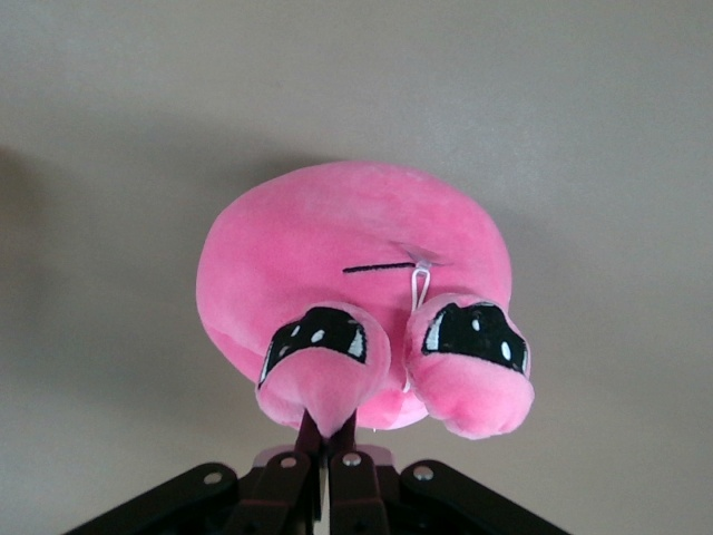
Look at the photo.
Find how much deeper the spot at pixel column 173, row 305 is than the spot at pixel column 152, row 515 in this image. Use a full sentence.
How much farther the spot at pixel column 173, row 305 is than the spot at pixel column 152, row 515 from the camera: 303 millimeters.
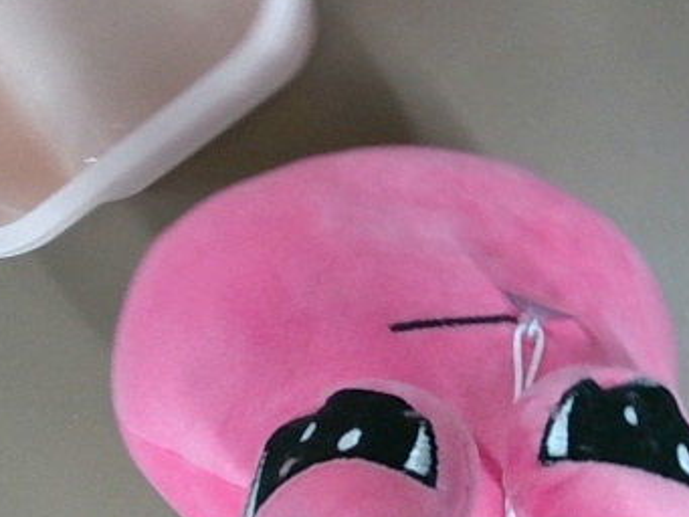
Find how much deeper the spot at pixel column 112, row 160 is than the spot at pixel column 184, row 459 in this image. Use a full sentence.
How much farther the spot at pixel column 112, row 160 is than the spot at pixel column 184, row 459 from the camera: 149 millimeters.
